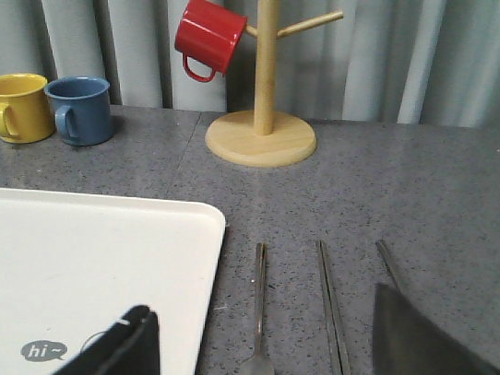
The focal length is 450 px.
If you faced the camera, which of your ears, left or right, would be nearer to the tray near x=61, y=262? right
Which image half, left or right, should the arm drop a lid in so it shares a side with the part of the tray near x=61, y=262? left
